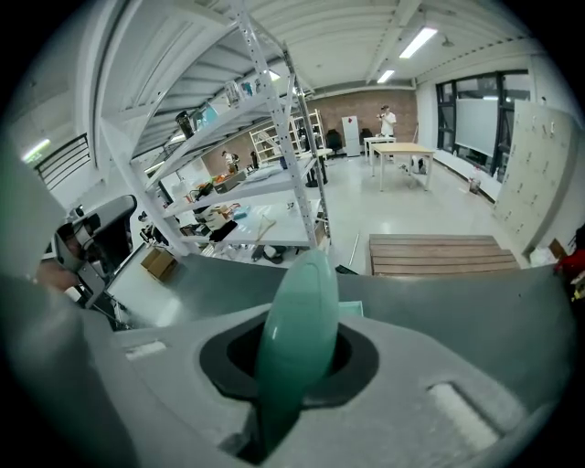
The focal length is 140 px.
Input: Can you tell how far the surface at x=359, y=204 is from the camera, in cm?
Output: It's roughly 218.5 cm from the lens.
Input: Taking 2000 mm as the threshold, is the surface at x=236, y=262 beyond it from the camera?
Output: Nope
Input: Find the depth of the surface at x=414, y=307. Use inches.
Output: About 24.9 in.
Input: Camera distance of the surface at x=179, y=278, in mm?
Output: 1449 mm, roughly.
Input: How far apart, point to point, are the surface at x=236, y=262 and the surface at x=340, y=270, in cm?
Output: ~108.4 cm
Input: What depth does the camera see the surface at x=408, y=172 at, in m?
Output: About 2.641 m from the camera.
